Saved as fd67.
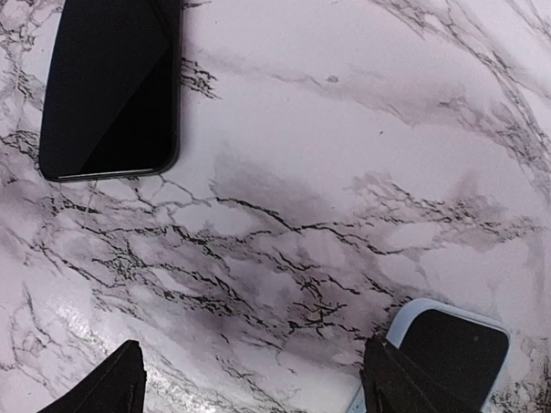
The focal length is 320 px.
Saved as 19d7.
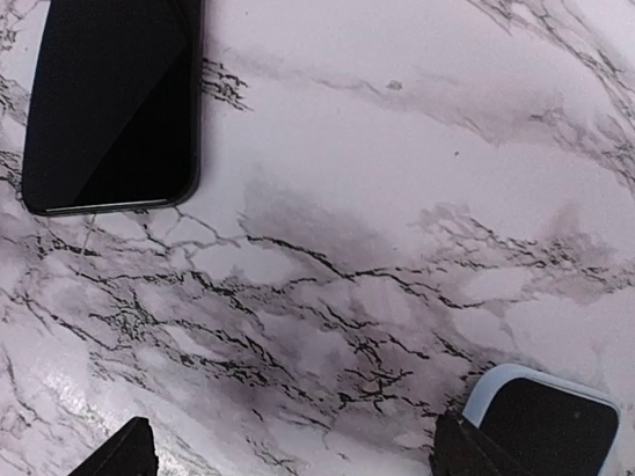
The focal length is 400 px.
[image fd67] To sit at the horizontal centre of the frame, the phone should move right.
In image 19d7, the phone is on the left.
